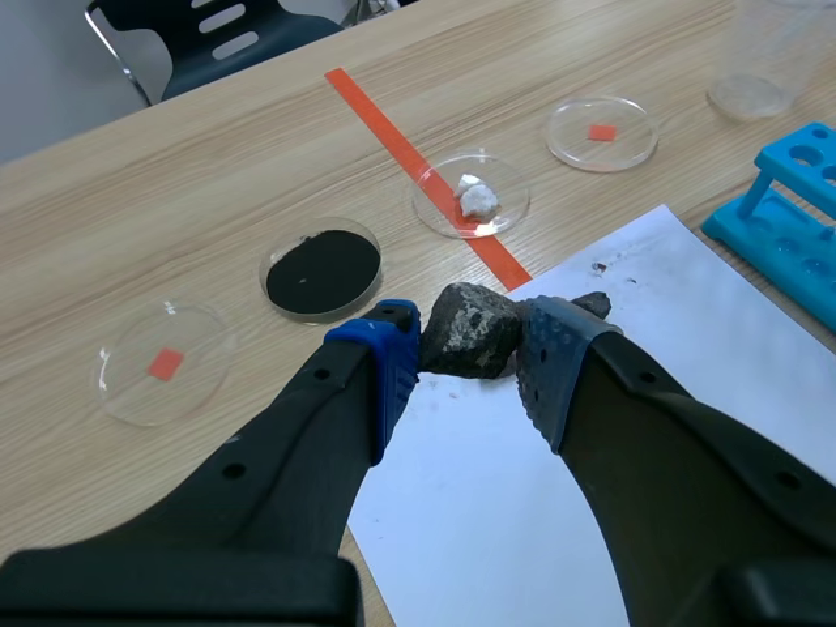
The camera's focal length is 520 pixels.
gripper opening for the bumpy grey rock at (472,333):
0.9 in
